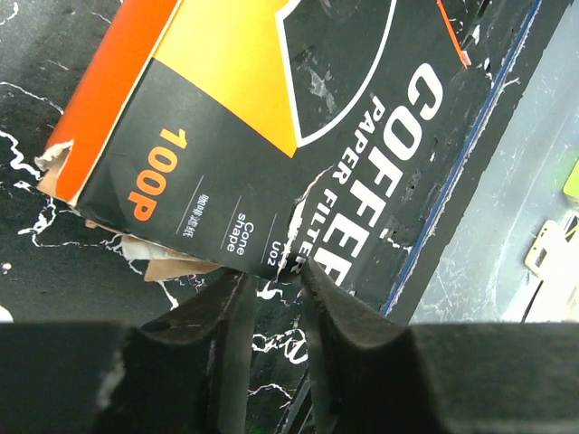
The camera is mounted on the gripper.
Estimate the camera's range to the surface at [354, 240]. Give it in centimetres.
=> Roughly 16.0 cm.
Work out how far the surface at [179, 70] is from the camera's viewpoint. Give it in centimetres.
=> Roughly 8.8 cm.
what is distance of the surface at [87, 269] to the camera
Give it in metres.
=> Roughly 0.150 m.
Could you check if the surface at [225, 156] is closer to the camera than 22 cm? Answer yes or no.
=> Yes.
